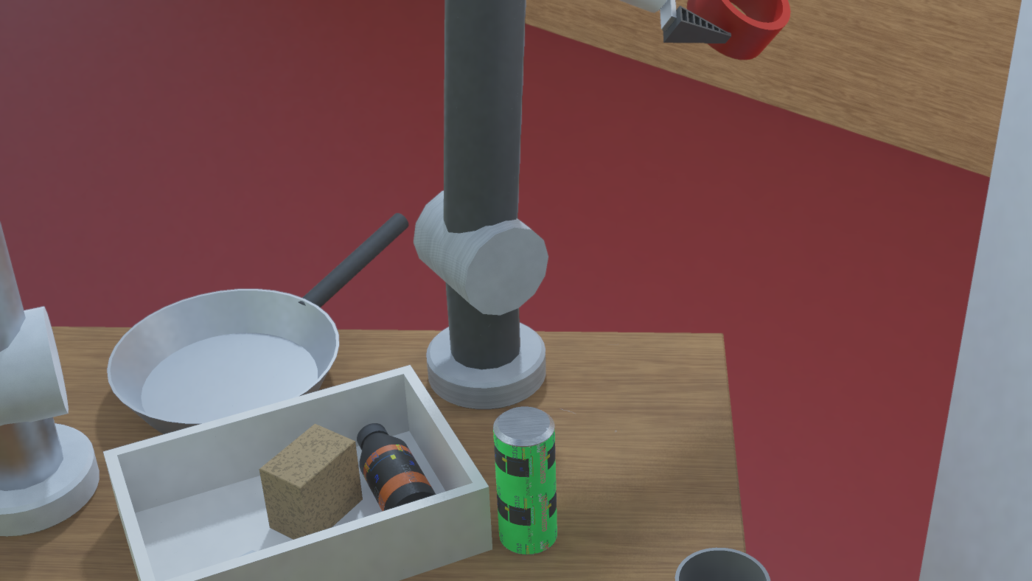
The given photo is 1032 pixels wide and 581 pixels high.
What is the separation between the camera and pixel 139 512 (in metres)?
1.292

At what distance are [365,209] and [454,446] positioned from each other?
2341 millimetres

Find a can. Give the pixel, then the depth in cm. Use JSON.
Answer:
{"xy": [525, 480], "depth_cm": 117.7}

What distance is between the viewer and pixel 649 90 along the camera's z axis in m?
4.075

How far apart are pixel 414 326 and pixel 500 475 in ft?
6.246

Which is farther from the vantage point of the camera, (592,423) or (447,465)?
(592,423)

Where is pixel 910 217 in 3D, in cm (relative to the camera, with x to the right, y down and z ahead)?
(98.1, -18.1, 340.5)

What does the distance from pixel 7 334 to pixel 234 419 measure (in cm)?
21.7

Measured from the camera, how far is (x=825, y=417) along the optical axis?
2.761 m

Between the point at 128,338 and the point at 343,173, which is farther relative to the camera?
the point at 343,173

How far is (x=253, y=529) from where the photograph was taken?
1267mm

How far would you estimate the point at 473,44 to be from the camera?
48.19 inches

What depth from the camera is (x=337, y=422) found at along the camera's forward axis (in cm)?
133.6

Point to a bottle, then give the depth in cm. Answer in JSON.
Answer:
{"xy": [391, 469], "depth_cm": 125.6}

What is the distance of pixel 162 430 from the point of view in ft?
4.514

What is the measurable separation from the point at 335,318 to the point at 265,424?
5.996 feet

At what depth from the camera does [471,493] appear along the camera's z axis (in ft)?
3.913

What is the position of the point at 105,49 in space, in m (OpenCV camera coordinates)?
(-1.344, -0.787, 4.473)

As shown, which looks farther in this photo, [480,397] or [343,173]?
[343,173]
